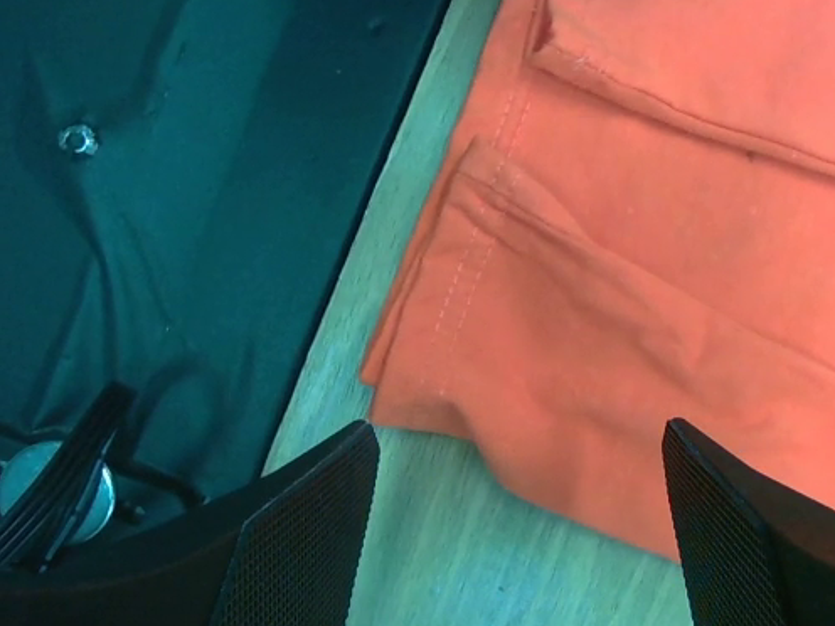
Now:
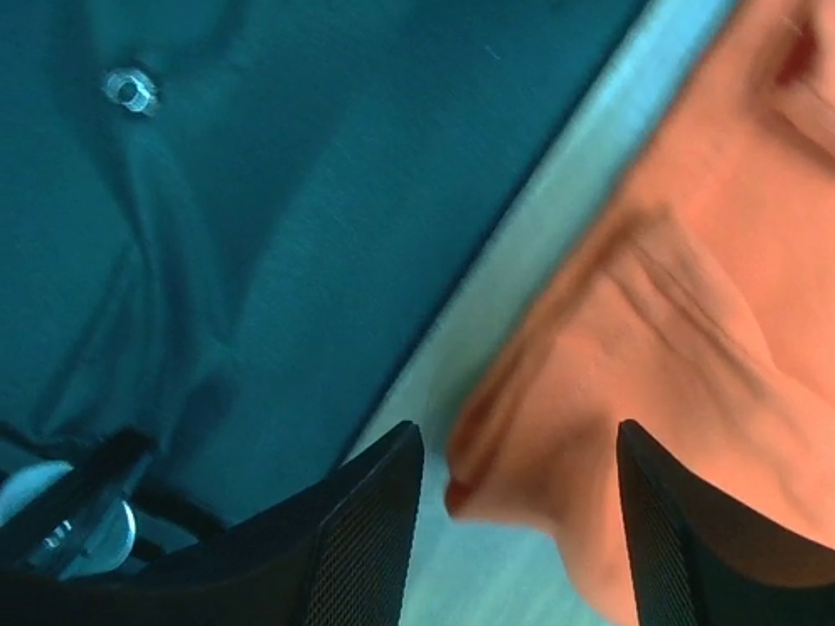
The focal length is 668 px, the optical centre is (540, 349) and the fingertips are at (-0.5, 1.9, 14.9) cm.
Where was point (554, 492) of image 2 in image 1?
[449, 385]
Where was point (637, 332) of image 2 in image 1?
[481, 241]
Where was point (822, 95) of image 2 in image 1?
[564, 49]
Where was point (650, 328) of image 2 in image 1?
[491, 236]
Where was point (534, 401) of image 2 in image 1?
[414, 311]
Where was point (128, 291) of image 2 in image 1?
[93, 295]
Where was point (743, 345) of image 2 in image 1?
[559, 227]
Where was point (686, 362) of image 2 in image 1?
[525, 257]
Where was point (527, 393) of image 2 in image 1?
[407, 306]
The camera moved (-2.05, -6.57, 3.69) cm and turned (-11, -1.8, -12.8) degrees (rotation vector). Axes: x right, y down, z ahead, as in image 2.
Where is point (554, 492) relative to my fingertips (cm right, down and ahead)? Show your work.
Same point in image 1: (449, 385)
Lens distortion: small
Without the rotation = (449, 385) rotated by (11, 1.8, 12.8) degrees = (478, 238)
Parallax in y = 238 - 492 = -254 px
Pixels from centre = 238 - 349 = -111 px
Depth = (focal length * move down - pixels from centre * move ahead) / parallax = (668 * (-6.57) - (-111) * 3.69) / (-254) = (-4388.76 - (-409.59)) / (-254) = -3979.17 / (-254) = 15.7 cm
Right of the camera = (x - centre x) * depth / focal length = (554 - 540) * 15.7 / 668 = 0.3 cm
Down from the camera = (y - centre y) * depth / focal length = (492 - 349) * 15.7 / 668 = 3.4 cm
Offset = (right, down, depth) - fingertips = (0.3, 3.4, 15.7) - (-0.5, 1.9, 14.9) = (0.8, 1.5, 0.8) cm
Between the fingers? maybe
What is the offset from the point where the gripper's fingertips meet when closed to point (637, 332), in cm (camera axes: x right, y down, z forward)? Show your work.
Same point in image 1: (481, 241)
Lens distortion: small
Without the rotation = (481, 241) rotated by (11, 1.8, 12.8) degrees = (541, 96)
Parallax in y = 96 - 332 = -236 px
Pixels from centre = 96 - 349 = -253 px
Depth = (focal length * move down - pixels from centre * move ahead) / parallax = (668 * (-6.57) - (-253) * 3.69) / (-236) = (-4388.76 - (-933.57)) / (-236) = -3455.19 / (-236) = 14.6 cm
Right of the camera = (x - centre x) * depth / focal length = (637 - 540) * 14.6 / 668 = 2.1 cm
Down from the camera = (y - centre y) * depth / focal length = (332 - 349) * 14.6 / 668 = -0.4 cm
Offset = (right, down, depth) - fingertips = (2.1, -0.4, 14.6) - (-0.5, 1.9, 14.9) = (2.6, -2.3, -0.3) cm
Between the fingers? no
